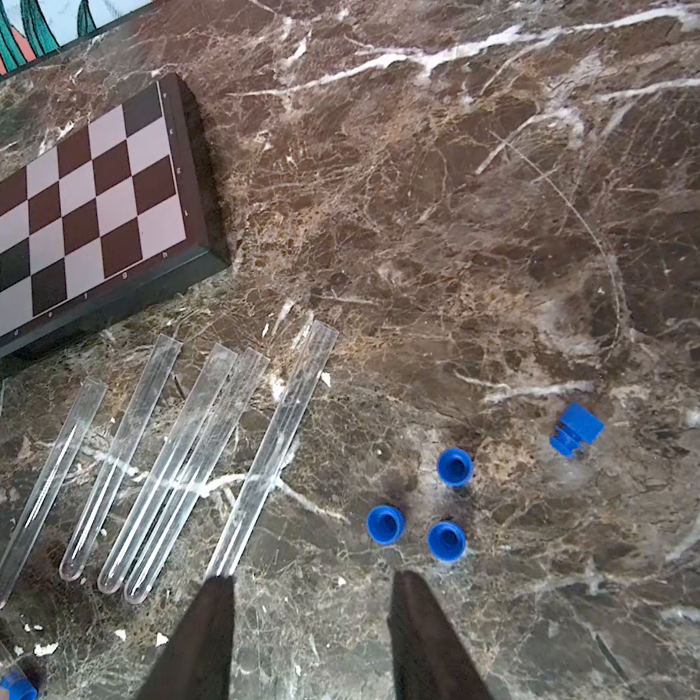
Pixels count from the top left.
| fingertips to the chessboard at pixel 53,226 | 34 centimetres |
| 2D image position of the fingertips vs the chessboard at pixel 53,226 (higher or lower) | lower |
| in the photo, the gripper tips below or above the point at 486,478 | below |
